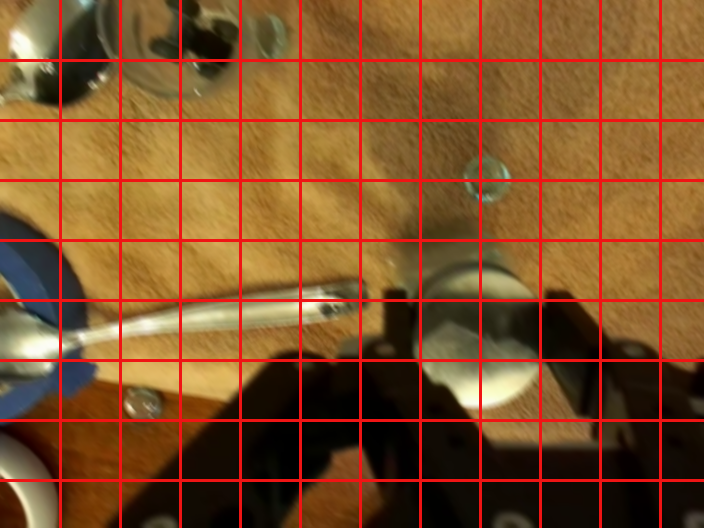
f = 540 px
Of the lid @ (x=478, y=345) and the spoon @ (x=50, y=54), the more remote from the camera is the spoon.
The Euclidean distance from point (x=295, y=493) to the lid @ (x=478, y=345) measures 7 centimeters.
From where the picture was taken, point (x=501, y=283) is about 16 centimeters away.
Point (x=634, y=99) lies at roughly 24 centimeters from the camera.
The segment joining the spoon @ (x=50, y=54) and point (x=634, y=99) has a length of 25 centimeters.
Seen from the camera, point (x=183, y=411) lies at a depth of 29 centimeters.
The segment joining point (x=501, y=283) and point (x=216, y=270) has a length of 16 centimeters.
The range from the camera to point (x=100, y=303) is 28 centimeters.
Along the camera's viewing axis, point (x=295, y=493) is 11 centimeters out.
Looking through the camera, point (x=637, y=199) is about 25 centimeters away.
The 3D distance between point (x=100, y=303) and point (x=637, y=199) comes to 27 centimeters.
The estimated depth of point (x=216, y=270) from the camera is 27 centimeters.
